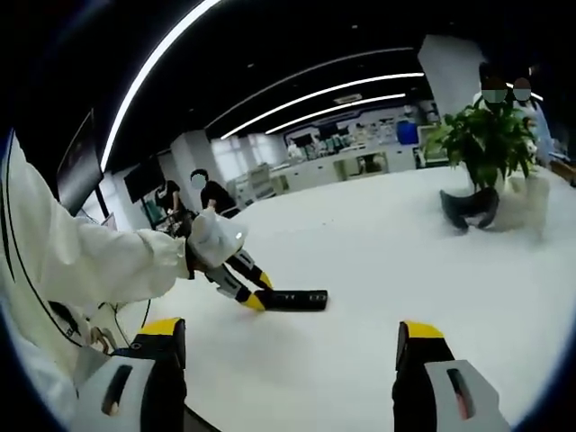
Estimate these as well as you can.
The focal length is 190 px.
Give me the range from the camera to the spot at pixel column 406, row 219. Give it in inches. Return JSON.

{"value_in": 17.7}

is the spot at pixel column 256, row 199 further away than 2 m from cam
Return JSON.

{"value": true}

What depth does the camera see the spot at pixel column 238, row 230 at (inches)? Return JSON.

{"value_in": 10.5}

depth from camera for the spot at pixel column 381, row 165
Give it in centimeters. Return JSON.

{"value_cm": 236.4}

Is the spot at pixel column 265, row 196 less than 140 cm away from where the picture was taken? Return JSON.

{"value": false}

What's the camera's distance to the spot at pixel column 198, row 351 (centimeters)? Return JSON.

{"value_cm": 27.2}

